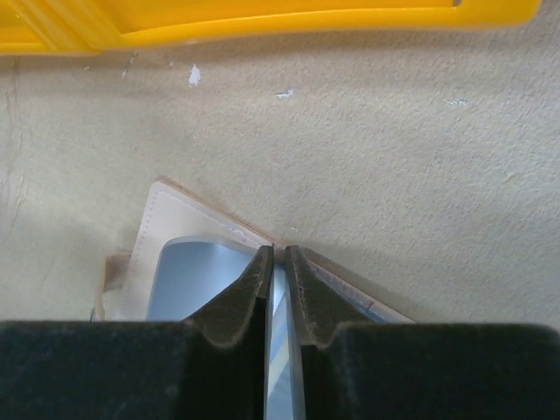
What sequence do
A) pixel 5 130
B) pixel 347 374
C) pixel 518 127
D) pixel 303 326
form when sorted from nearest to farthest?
pixel 347 374 → pixel 303 326 → pixel 518 127 → pixel 5 130

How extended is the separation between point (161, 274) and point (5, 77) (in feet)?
0.389

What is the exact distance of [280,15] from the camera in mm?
97

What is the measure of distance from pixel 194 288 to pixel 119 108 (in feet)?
0.273

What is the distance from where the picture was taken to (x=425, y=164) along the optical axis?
0.126m

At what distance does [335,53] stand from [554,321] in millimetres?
111

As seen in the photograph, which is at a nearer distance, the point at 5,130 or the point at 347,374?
the point at 347,374

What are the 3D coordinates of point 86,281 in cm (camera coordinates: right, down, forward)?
(-10.2, 3.8, 20.7)

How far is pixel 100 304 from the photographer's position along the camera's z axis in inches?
8.17

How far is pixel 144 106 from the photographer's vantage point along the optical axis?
0.527 ft

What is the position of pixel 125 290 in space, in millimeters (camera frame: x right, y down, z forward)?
(-78, 40, 198)

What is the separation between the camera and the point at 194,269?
17.3cm

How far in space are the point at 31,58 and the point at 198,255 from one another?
0.116m

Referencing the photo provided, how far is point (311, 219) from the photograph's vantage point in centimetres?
14.7

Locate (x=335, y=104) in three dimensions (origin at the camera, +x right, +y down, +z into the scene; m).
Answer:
(0.019, -0.035, 0.131)

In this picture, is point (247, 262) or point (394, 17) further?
point (247, 262)

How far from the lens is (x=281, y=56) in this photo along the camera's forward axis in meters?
0.133

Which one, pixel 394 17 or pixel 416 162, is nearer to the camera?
pixel 394 17

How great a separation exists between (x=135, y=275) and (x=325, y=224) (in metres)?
0.101

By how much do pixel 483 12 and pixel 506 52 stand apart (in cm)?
3.5

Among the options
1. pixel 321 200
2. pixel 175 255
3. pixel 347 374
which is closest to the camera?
pixel 347 374

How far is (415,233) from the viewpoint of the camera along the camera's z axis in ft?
0.438

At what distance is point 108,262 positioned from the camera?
0.196 m
